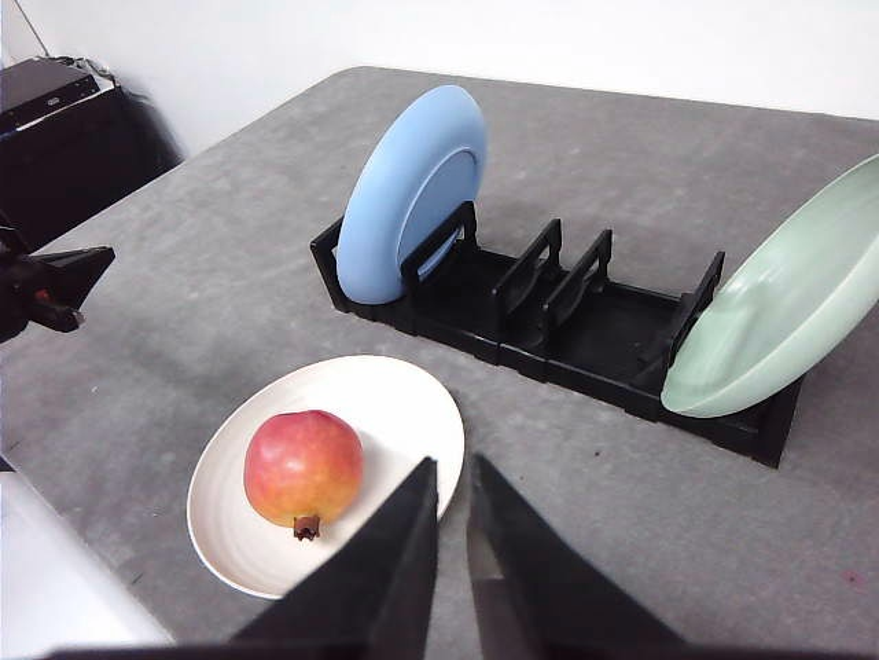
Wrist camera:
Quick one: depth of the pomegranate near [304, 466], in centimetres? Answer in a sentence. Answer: I'd say 39.7 cm.
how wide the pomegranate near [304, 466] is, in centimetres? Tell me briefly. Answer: Around 7.9 cm across.
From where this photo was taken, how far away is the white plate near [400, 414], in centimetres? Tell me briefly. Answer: Depth: 48.3 cm.
